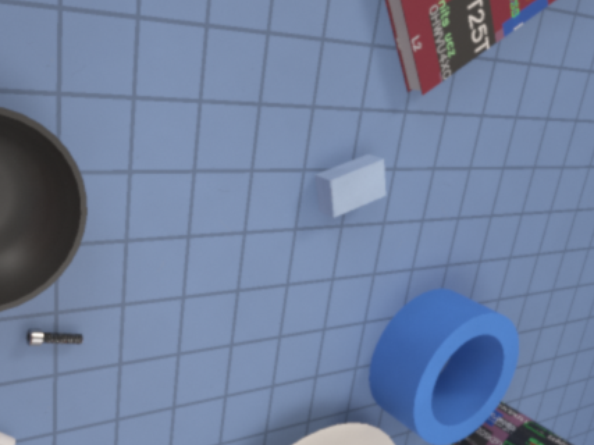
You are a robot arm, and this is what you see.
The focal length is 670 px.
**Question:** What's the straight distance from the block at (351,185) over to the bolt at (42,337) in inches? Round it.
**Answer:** 8 inches

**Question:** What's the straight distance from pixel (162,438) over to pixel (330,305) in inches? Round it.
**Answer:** 6 inches

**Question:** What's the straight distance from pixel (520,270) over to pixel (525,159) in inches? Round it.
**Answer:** 4 inches

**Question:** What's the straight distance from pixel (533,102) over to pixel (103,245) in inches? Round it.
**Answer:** 13 inches

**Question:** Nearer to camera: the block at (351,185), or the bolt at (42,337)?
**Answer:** The bolt

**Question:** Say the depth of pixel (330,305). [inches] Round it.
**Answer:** 18 inches

